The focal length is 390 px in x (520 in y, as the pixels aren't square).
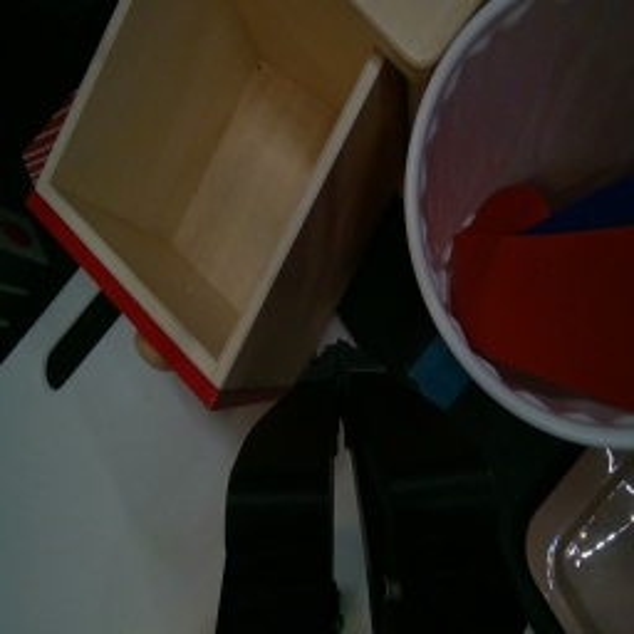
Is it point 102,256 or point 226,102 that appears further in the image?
point 226,102

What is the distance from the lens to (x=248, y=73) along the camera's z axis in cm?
24.5

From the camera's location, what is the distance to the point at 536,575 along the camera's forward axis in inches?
6.83

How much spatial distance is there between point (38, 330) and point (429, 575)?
304 mm

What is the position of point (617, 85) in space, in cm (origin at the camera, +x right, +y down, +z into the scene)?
(10.4, -6.0, 13.3)

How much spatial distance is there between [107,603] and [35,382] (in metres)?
0.12

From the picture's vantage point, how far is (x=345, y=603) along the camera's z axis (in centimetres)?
19.5

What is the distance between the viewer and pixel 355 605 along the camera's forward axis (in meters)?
0.19

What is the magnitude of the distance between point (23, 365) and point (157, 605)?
0.537 ft

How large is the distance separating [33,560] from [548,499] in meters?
0.30

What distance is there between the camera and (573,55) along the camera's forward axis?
130 mm

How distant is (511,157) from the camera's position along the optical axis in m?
0.17

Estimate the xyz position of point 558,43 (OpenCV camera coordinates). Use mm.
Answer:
(80, -68, 127)

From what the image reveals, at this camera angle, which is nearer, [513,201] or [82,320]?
[513,201]

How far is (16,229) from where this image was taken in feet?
0.90

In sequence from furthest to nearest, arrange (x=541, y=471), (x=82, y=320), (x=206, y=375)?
(x=82, y=320) → (x=541, y=471) → (x=206, y=375)

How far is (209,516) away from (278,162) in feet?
0.53

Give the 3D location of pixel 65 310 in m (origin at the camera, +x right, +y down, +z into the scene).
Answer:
(-0.177, -0.004, 0.272)

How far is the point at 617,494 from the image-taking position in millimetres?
172

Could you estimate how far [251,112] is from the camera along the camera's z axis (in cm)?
24.8

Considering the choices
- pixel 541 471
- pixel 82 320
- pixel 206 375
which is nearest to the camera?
pixel 206 375

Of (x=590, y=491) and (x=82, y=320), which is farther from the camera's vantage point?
(x=82, y=320)

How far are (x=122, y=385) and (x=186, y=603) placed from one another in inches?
4.24
